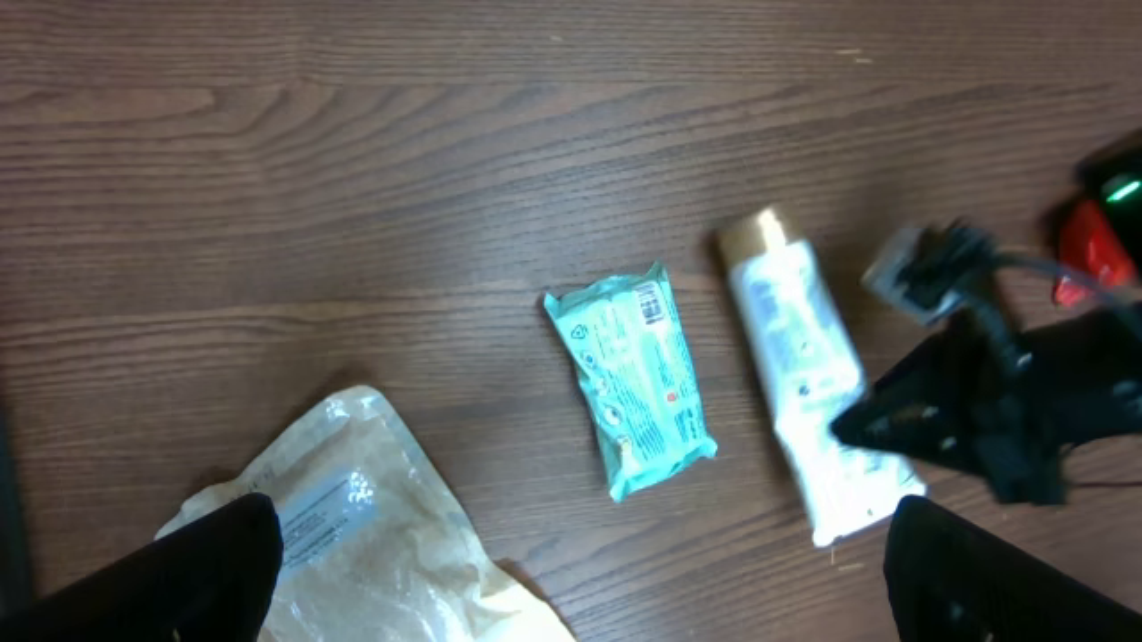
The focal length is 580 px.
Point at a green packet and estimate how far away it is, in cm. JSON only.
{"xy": [616, 318], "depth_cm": 34.5}
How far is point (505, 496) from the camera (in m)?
0.360
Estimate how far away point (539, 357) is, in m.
0.362
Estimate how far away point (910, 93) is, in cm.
41.3
